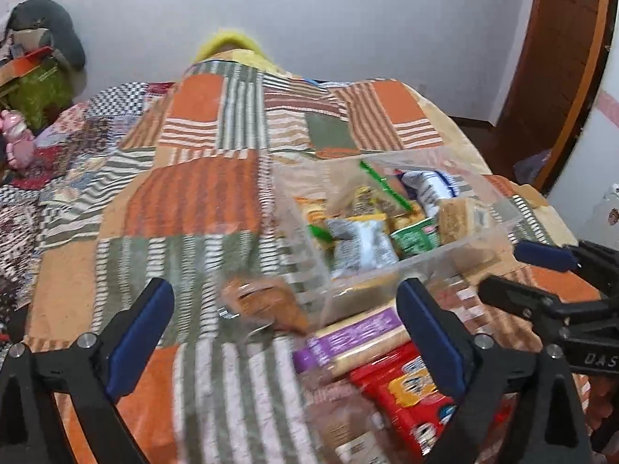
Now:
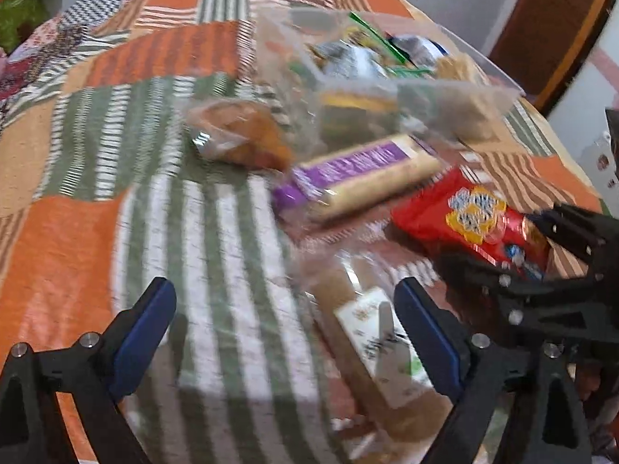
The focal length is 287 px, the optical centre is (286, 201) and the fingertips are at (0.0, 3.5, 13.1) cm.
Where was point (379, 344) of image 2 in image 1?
out of view
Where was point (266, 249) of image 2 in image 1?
[288, 396]
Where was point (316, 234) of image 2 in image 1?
[326, 385]
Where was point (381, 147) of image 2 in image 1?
[380, 313]
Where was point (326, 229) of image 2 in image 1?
[333, 381]
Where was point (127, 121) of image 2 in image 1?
[167, 276]
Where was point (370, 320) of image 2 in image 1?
[361, 452]
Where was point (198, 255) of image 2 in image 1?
[237, 403]
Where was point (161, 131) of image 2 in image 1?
[198, 294]
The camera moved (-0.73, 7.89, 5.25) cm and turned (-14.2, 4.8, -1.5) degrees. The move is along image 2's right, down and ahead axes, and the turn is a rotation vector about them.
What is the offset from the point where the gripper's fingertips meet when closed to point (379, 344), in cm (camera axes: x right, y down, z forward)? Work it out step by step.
Match in image 1: out of view, so can't triangulate
Depth by eye ≈ 11.6 cm
Right of the camera ≈ 4.3 cm
Down from the camera ≈ 6.6 cm
From the fingertips = (right, down, depth) - fingertips = (4.3, 6.6, 11.6) - (0.0, 3.5, 13.1) = (4.3, 3.1, -1.5) cm
Is that point where the fingertips would close? no
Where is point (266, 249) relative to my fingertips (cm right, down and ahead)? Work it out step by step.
Match in image 1: (288, 396)
Lens distortion: too large to triangulate
Depth by eye ≈ 17.8 cm
Right of the camera = (x - centre x) × depth / focal length = (266 - 286) × 17.8 / 287 = -1.2 cm
Down from the camera = (y - centre y) × depth / focal length = (249 - 201) × 17.8 / 287 = 3.0 cm
From the fingertips = (right, down, depth) - fingertips = (-1.2, 3.0, 17.8) - (0.0, 3.5, 13.1) = (-1.2, -0.5, 4.7) cm
Is that point where the fingertips would close? no
